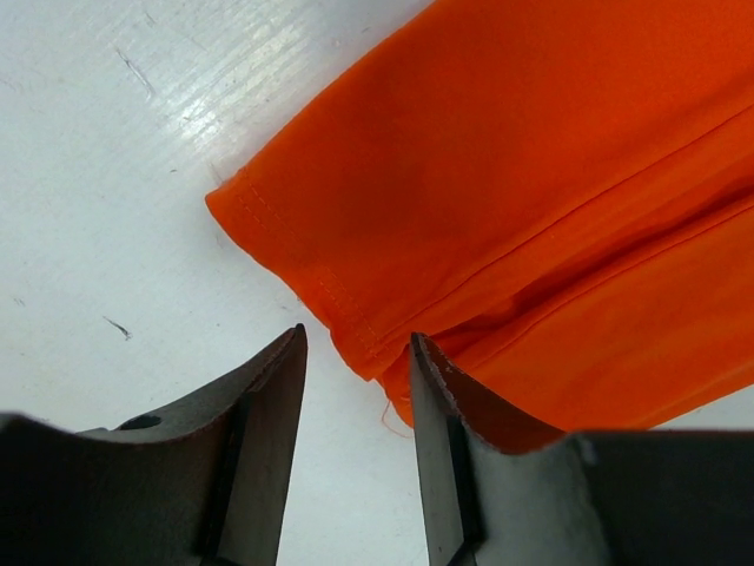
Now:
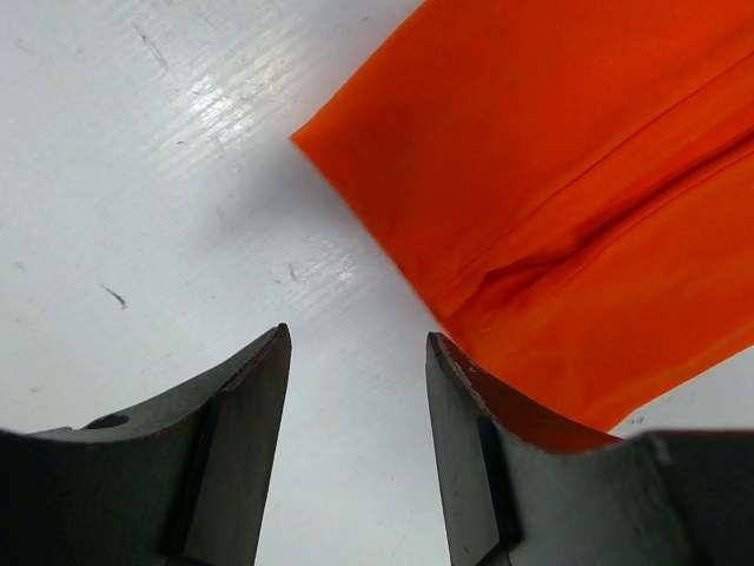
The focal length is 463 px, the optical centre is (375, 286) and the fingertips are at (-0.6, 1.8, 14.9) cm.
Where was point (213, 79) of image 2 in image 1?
[204, 103]
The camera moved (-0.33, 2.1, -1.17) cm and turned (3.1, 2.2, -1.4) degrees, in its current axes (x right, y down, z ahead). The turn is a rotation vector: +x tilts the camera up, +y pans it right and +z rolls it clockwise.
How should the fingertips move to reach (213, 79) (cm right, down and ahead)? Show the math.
Match in image 1: (204, 103)
Lens distortion: small
Corrected for the turn = (204, 103) rotated by (-3.1, -2.2, 1.4) degrees = (191, 125)
Shift in y = 125 - 79 = 46 px
Pixels from centre = 125 - 286 = -161 px
Depth = (focal length × move down - pixels from centre × move ahead) / shift = (463 × 2.1 - (-161) × (-1.17)) / 46 = (972.3 - 188.37) / 46 = 783.93 / 46 = 17.0 cm
Right of the camera = (x - centre x) × depth / focal length = (213 - 375) × 17.0 / 463 = -5.9 cm
Down from the camera = (y - centre y) × depth / focal length = (79 - 286) × 17.0 / 463 = -7.6 cm
Offset = (right, down, depth) - fingertips = (-5.9, -7.6, 17.0) - (-0.6, 1.8, 14.9) = (-5.3, -9.4, 2.1) cm
Is that point where the fingertips would close? no
